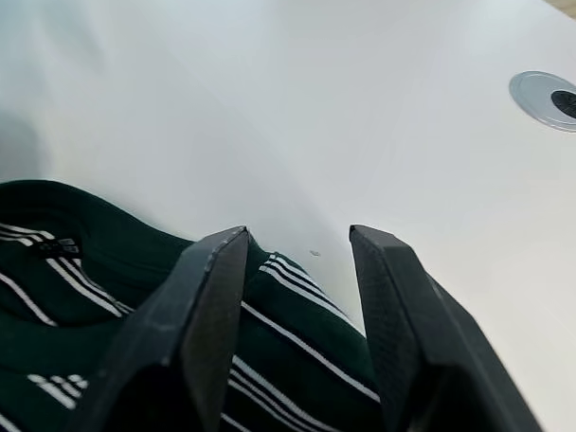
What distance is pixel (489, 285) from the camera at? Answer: Looks like 5.3 inches.
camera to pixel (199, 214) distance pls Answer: It's 6.0 inches away.
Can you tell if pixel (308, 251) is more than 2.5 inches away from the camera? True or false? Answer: True.
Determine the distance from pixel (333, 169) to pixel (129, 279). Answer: About 4.8 inches.
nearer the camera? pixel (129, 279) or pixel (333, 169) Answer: The nearer one is pixel (129, 279).
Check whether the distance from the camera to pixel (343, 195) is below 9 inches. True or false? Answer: True.
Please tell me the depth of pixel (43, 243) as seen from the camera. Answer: Roughly 5.5 inches.
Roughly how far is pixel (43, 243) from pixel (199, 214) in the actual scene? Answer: Around 2.9 inches.
